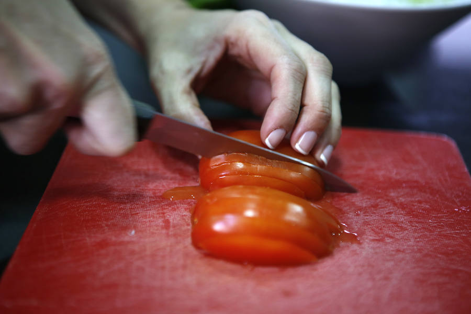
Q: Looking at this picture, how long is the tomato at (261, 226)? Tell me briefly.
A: About 7 centimeters.
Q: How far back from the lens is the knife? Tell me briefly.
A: Looks like 29 centimeters.
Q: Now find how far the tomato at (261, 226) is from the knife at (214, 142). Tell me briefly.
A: Approximately 6 centimeters.
